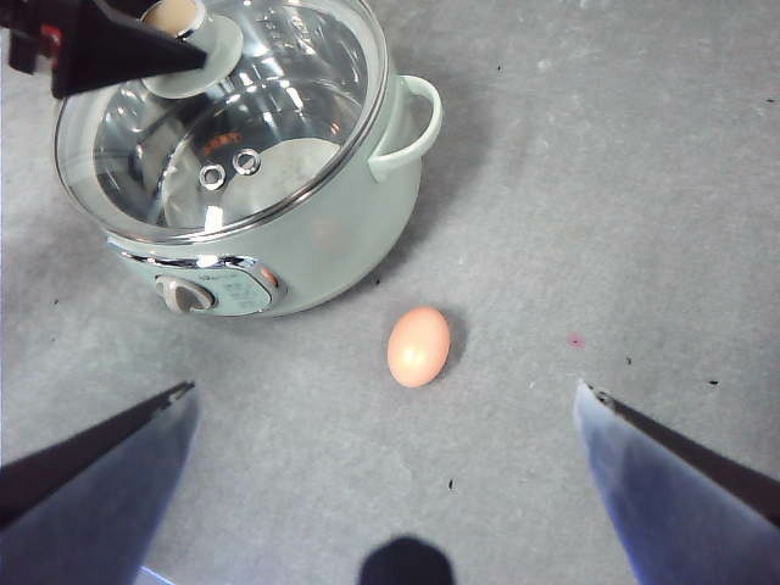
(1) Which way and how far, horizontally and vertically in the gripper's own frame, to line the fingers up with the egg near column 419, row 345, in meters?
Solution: 0.015 meters to the right, 0.100 meters down.
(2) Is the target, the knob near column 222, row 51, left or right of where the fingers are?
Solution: Left.
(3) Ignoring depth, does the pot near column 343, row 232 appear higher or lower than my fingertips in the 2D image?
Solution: Higher.
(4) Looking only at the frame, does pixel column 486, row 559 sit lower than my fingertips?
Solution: Yes.
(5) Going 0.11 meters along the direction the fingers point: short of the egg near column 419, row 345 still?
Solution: Yes.
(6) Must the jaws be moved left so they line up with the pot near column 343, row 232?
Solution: Yes.
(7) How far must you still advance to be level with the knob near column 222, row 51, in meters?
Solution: Approx. 0.257 meters.
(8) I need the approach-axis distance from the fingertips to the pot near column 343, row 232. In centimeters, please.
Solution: Approx. 24.1 centimeters.
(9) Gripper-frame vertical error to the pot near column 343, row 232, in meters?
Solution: 0.024 meters down.
